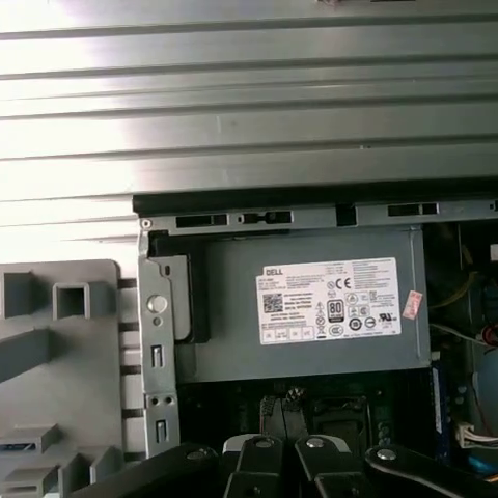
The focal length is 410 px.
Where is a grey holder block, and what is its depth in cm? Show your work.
Location: (89, 300)
Endpoints: (53, 301), (115, 301)
Size in pixels = 115 - 53 = 62 px
True size ≈ 5.4 cm
Depth = focal length · true size / size in pixels = 410 · 5.4 / 62 = 35.7 cm
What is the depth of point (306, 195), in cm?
21.5
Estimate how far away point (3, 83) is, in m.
0.383
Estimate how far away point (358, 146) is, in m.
0.386
